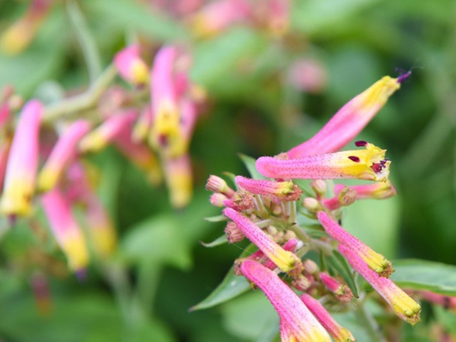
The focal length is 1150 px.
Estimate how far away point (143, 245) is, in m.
0.33
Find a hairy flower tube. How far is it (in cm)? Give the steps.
Position in the image: (330, 166)
Opposite edges: (256, 167), (390, 163)
Apparent span = √((390 − 256)² + (167 − 163)²) = 134 px
Physical span ≈ 2.5 cm
Distance = focal length × physical span / apparent span = 1150 × 2.5 / 134 = 21.5 cm
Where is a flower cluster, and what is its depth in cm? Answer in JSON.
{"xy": [315, 230], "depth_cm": 22.5}
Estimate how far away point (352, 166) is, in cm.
21.3
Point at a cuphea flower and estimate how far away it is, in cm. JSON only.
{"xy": [293, 319], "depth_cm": 20.8}
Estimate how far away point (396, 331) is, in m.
0.25
